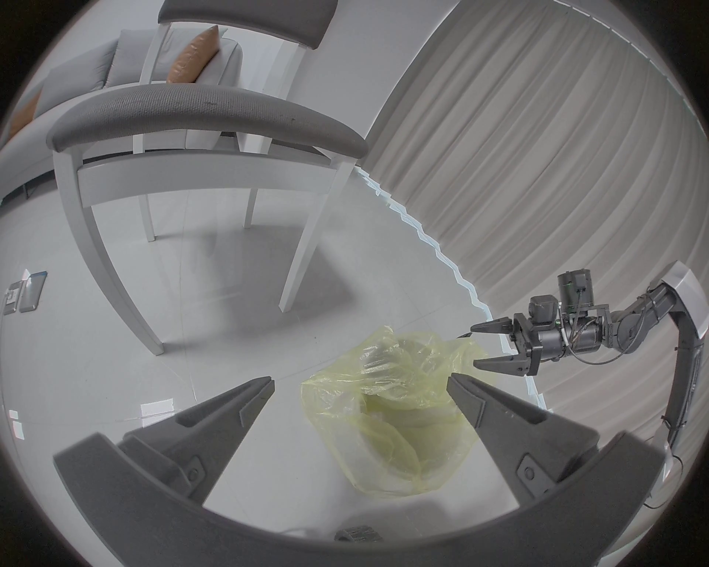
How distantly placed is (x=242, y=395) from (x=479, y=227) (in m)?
1.457

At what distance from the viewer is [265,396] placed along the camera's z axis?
83 mm

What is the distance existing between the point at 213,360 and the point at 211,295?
6.95 inches

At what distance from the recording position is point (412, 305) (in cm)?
80.3

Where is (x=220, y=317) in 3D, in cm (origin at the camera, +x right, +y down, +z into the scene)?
(-33.4, 8.2, 40.9)

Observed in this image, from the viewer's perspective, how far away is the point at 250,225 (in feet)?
2.072

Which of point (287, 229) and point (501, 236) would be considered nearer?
point (287, 229)

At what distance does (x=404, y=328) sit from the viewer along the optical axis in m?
0.694

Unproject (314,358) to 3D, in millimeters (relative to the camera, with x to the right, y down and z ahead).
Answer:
(-104, 190, 467)

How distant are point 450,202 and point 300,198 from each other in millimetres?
1032

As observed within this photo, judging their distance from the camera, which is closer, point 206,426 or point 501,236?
point 206,426

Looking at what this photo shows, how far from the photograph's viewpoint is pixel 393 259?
980 mm

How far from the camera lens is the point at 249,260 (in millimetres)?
556

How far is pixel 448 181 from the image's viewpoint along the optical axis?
1.254 meters

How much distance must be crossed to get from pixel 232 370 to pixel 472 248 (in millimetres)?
1464

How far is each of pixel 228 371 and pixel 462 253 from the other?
1.457 meters

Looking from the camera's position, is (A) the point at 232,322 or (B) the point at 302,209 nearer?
(A) the point at 232,322

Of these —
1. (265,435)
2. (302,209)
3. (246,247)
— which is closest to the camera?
(265,435)

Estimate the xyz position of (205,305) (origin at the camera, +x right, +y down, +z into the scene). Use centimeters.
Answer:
(-37.8, 5.2, 40.6)

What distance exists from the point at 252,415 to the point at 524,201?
1.499 metres

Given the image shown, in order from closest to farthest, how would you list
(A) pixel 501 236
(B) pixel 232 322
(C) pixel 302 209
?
(B) pixel 232 322, (C) pixel 302 209, (A) pixel 501 236

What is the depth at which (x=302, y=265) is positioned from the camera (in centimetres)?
38.8

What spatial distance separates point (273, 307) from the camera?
0.500 metres
